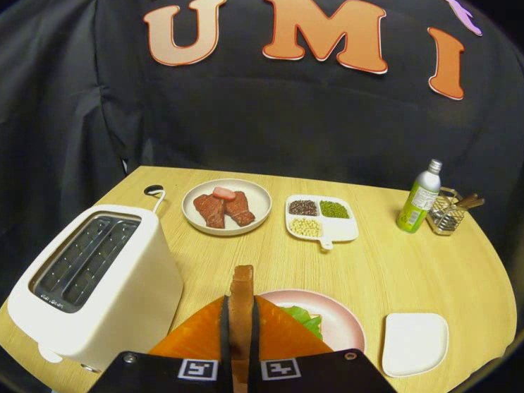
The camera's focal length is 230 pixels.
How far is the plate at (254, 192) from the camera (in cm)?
51.2
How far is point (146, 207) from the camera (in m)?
0.524
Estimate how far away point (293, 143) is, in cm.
69.8
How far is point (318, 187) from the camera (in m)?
0.626
